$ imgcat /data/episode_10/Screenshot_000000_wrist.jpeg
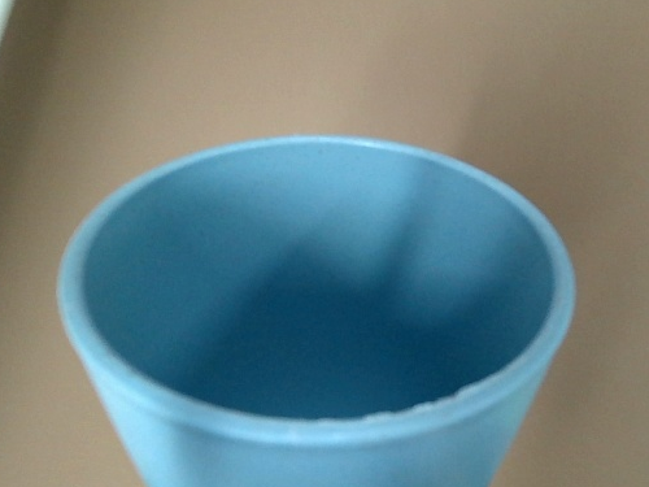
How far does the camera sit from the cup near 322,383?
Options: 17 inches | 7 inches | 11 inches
7 inches
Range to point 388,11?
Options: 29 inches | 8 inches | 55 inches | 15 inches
15 inches
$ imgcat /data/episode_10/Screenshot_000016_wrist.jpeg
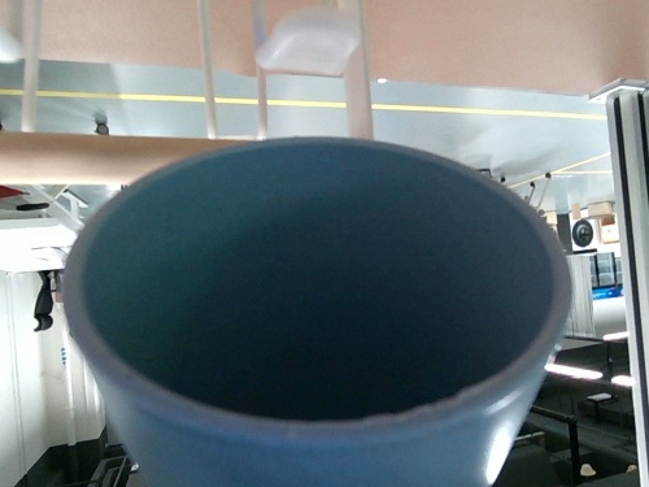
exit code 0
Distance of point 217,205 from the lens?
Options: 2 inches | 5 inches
5 inches
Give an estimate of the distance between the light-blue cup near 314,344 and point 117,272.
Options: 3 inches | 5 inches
3 inches
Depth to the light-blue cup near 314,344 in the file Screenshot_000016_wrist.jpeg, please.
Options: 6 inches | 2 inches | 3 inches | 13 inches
6 inches
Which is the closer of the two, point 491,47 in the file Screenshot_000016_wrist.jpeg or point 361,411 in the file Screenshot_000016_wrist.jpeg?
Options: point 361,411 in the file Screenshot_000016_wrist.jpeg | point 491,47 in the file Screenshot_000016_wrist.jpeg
point 361,411 in the file Screenshot_000016_wrist.jpeg
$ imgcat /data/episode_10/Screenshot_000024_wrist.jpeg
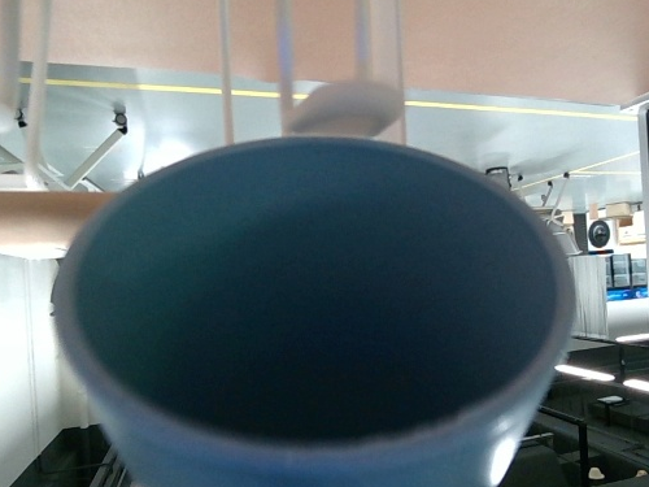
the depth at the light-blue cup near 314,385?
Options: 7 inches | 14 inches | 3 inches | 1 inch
7 inches
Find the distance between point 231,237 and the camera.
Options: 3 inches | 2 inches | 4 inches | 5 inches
5 inches
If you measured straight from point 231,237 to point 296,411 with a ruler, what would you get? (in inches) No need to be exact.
3 inches
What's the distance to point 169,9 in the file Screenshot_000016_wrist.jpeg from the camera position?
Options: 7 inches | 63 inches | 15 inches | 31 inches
15 inches
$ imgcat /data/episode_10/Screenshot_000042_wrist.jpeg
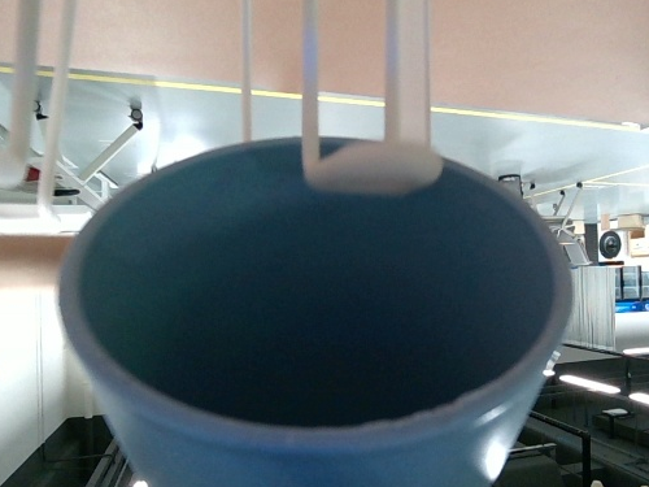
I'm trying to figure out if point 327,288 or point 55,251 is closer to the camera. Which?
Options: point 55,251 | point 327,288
point 55,251
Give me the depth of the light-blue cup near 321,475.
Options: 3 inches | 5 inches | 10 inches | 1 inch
3 inches
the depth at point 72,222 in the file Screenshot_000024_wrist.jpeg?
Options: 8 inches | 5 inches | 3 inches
5 inches
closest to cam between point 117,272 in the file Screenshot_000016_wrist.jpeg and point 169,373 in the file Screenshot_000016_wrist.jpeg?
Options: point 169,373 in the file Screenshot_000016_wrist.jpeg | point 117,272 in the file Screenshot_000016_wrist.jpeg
point 117,272 in the file Screenshot_000016_wrist.jpeg
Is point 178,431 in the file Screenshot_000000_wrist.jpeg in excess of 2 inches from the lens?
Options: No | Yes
Yes
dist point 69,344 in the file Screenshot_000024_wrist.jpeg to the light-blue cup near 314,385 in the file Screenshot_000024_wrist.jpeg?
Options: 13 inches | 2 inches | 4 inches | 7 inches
4 inches
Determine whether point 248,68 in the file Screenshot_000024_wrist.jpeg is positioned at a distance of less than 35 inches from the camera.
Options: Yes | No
Yes
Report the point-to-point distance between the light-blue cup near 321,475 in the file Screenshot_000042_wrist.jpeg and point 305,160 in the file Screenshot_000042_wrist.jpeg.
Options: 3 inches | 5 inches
3 inches
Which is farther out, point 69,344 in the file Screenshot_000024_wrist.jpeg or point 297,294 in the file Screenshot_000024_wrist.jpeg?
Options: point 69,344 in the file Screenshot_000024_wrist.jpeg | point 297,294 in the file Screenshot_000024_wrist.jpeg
point 297,294 in the file Screenshot_000024_wrist.jpeg
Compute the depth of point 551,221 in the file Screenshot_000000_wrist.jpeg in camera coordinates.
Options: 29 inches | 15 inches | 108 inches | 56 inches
15 inches
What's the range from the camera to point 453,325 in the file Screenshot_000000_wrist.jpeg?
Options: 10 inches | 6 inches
6 inches
